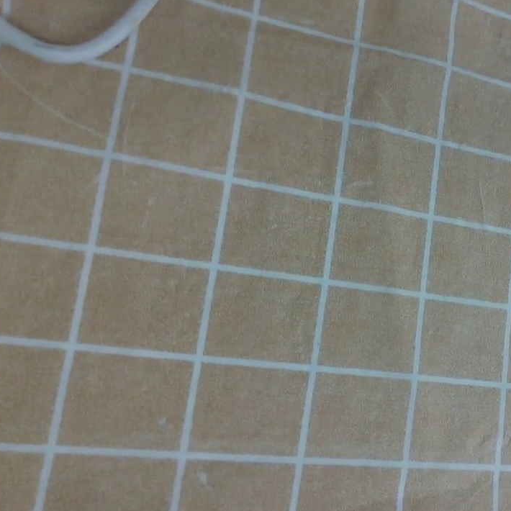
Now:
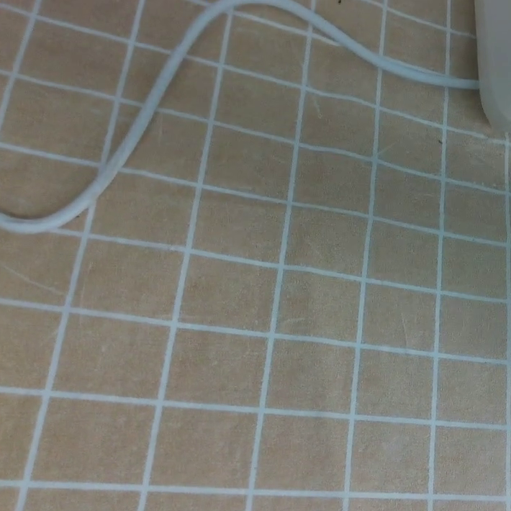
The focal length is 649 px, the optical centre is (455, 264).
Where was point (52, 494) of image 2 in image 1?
[100, 358]
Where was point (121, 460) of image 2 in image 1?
[173, 327]
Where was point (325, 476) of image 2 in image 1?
[393, 356]
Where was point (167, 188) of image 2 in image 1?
[217, 17]
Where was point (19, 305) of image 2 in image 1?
[54, 147]
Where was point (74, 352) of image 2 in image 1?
[118, 204]
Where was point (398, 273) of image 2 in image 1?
[478, 136]
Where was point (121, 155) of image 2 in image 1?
out of view
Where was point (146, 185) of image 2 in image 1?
[193, 12]
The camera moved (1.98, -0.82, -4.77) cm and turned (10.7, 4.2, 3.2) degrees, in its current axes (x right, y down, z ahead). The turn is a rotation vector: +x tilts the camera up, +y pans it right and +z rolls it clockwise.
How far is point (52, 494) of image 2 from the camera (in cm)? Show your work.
Match in image 1: (100, 358)
Lens distortion: small
With the camera's turn undone = (100, 358) rotated by (-10.7, -4.2, -3.2) degrees = (25, 518)
Parallax in x = 25 − 52 = -27 px
Pixels from centre = 25 − 455 = -430 px
Depth = (focal length × move right − pixels from centre × move ahead) / parallax = (649 × 1.98 − (-430) × (-4.77)) / (-27) = (1285.02 − 2051.1) / (-27) = -766.08 / (-27) = 28.4 cm
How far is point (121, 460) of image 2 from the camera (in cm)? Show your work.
Match in image 1: (173, 327)
Lens distortion: small
With the camera's turn undone = (173, 327) rotated by (-10.7, -4.2, -3.2) degrees = (109, 476)
Parallax in y = 476 − 460 = 16 px
Pixels from centre = 476 − 264 = 212 px
Depth = (focal length × move down − pixels from centre × move ahead) / parallax = (649 × (-0.82) − 212 × (-4.77)) / 16 = (-532.18 − (-1011.24)) / 16 = 479.06 / 16 = 29.9 cm
